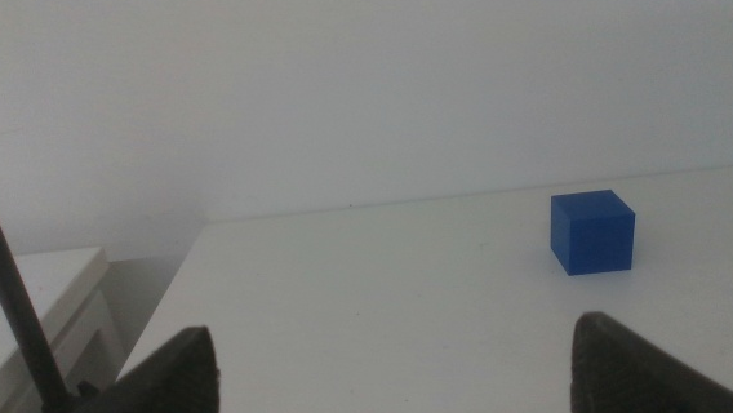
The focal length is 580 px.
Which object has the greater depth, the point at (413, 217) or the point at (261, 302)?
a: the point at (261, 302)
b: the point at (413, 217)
b
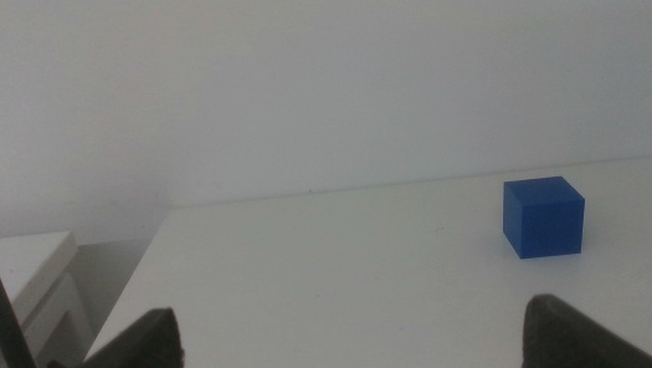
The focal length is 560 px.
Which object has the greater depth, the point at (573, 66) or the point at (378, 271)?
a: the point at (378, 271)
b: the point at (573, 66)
b
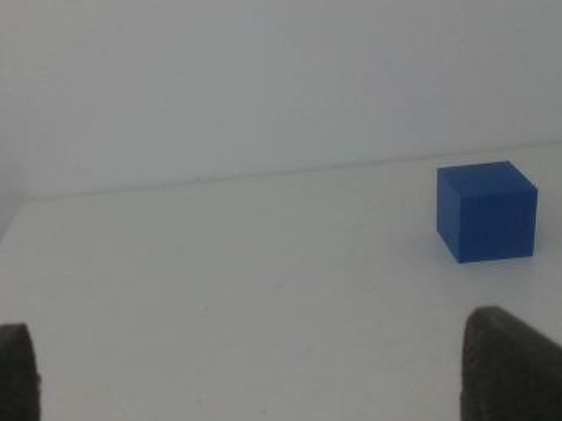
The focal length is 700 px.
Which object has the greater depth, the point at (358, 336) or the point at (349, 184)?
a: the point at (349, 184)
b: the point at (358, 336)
a
